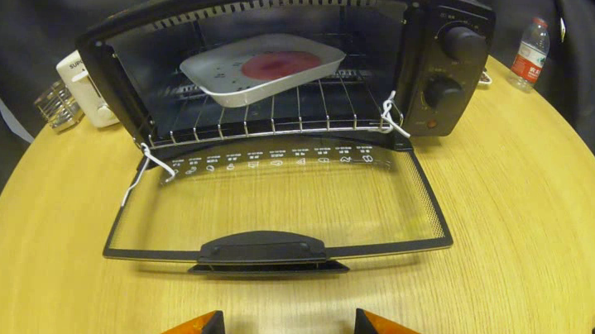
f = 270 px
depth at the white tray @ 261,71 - 27 cm
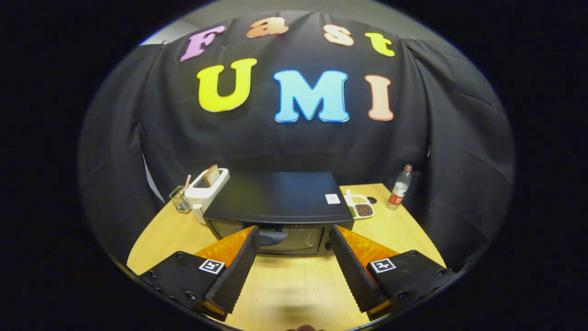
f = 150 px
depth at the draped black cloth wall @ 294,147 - 70 cm
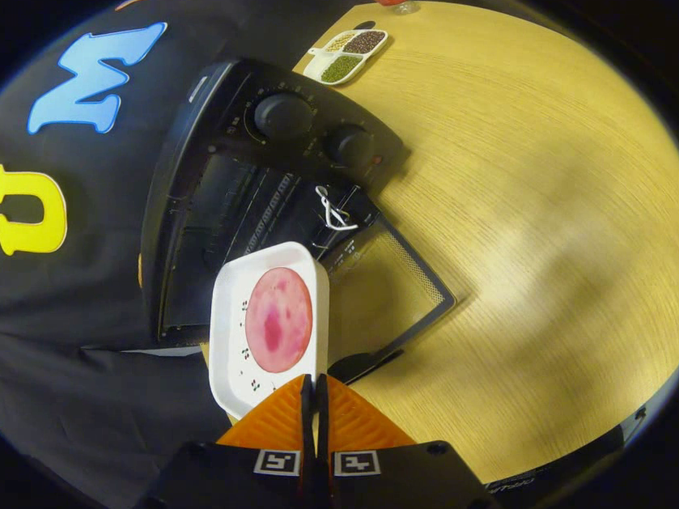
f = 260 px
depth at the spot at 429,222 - 24 cm
